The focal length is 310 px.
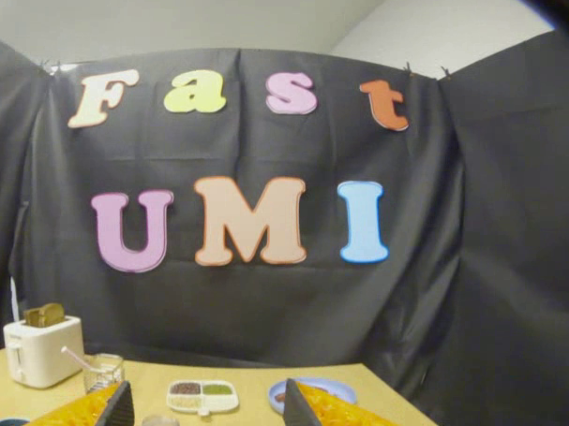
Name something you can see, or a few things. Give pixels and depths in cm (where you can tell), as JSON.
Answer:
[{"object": "white toaster", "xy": [42, 350], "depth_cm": 44.3}, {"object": "blue plate", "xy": [337, 390]}, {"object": "clear glass cup", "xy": [104, 373]}, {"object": "small divided dish", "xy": [202, 395], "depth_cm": 52.1}]

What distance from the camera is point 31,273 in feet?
2.813

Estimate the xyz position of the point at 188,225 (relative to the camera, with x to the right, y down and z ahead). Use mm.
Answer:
(-302, 40, 946)

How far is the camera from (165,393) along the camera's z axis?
0.510 meters

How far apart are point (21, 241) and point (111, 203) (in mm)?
447

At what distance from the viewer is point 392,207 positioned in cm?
100.3

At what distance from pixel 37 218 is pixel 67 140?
390 millimetres

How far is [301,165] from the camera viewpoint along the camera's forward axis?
1020 mm

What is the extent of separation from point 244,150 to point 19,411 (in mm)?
1060

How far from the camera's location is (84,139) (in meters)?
1.015

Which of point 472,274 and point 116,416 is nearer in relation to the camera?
point 116,416

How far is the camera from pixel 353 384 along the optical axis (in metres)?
0.641

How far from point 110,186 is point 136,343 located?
648 millimetres

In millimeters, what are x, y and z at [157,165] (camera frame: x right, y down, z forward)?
(-429, -204, 995)

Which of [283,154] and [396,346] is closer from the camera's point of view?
[396,346]

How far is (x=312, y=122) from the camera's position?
1.070 metres

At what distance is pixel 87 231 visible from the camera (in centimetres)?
92.7
